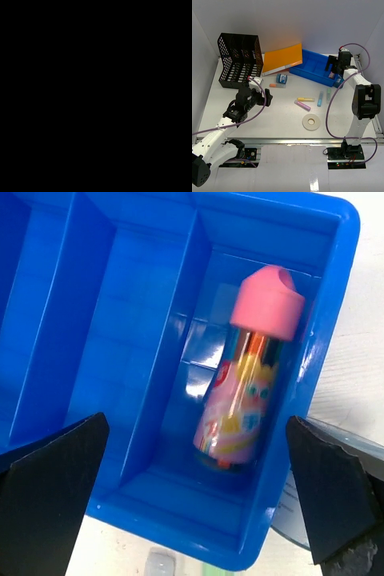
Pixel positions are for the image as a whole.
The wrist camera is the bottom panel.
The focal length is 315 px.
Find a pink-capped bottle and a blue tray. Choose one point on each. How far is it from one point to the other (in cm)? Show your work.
Pink-capped bottle: at (249, 369), depth ≈ 19.8 cm
Blue tray: at (57, 312), depth ≈ 21.3 cm
Offset in the image plane ≈ 13.5 cm
Depth offset = 21.3 - 19.8 = 1.5 cm
Distance = √(offset in the image plane² + depth offset²) = √(13.5² + 1.5²) = 13.6 cm
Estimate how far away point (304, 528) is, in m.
0.180
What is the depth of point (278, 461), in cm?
16.3
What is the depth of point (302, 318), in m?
0.214
